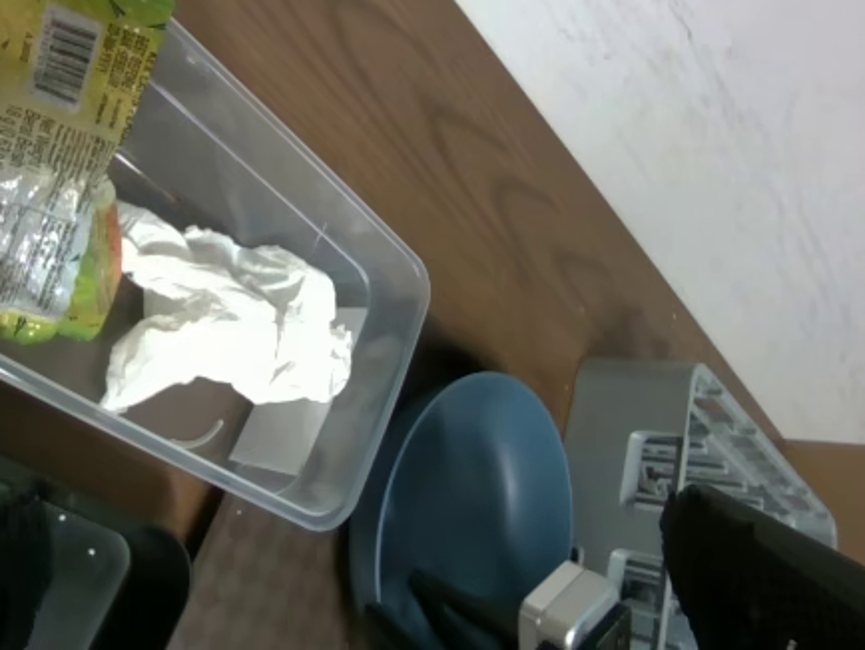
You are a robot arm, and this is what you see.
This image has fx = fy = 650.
Is the tissue at 240,329 within 30 mm of the gripper's line of approach?
no

What's the z-distance of the tissue at 240,329 from the camera, in millimetres? Roughly is fine.
286

